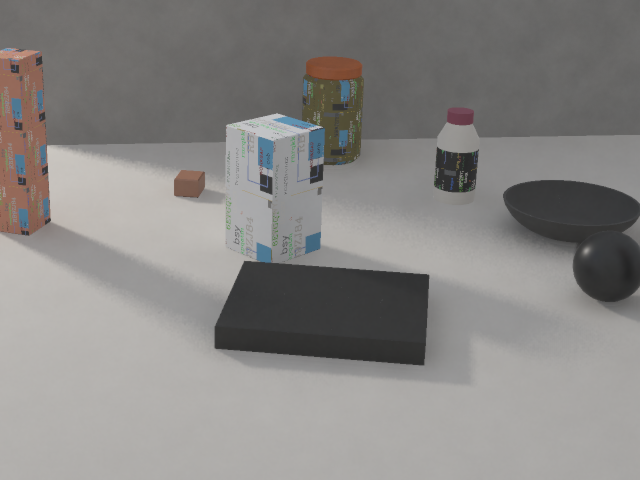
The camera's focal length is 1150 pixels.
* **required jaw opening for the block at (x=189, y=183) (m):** 0.03
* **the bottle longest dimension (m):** 0.11
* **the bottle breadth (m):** 0.05
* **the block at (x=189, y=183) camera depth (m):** 1.31
